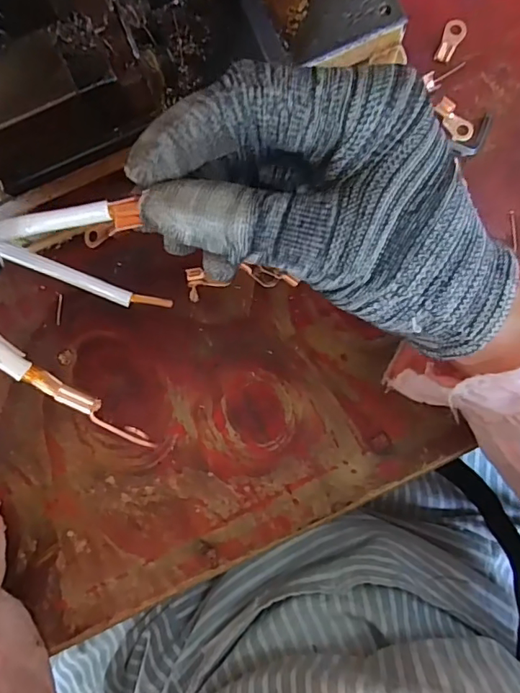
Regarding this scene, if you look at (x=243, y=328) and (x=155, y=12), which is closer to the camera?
(x=155, y=12)

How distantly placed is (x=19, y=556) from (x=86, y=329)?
0.127m

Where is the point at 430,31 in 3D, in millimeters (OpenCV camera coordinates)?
(94, -174, 283)

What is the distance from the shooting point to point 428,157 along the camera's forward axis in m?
0.147

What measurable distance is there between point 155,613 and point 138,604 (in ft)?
0.423

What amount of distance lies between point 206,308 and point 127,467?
96mm

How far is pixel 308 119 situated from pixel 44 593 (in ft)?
0.877

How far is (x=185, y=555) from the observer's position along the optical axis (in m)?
0.271

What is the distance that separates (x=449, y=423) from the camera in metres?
0.267

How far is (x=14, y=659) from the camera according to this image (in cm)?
25.6

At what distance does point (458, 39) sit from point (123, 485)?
1.003 feet

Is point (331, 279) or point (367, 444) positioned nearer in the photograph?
point (331, 279)

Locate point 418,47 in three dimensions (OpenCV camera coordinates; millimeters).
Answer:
(87, -164, 282)

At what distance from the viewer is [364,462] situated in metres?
0.270

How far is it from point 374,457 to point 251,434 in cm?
6.6

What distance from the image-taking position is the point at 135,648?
0.373 m

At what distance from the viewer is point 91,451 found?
27.7 cm

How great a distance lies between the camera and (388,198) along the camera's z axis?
5.82 inches

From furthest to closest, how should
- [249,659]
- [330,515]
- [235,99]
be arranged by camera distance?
1. [249,659]
2. [330,515]
3. [235,99]

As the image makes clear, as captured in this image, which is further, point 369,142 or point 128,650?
point 128,650

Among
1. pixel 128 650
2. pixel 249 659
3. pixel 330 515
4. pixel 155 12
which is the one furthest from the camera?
pixel 128 650

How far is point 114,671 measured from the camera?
14.48 inches

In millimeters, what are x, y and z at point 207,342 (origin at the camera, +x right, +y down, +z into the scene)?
(-29, -2, 278)
